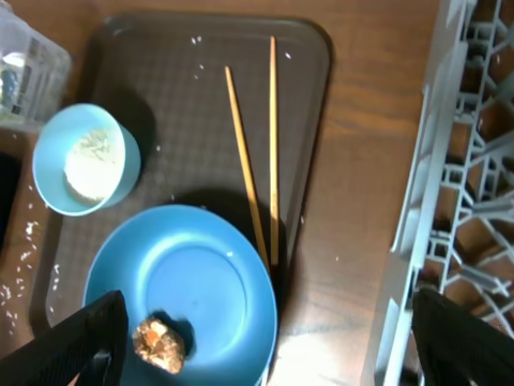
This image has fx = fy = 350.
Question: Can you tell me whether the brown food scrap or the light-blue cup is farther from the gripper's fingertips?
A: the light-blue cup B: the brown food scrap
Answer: A

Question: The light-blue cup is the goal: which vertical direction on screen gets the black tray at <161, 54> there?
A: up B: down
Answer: B

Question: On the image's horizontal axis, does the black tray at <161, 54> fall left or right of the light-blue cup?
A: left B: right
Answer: B

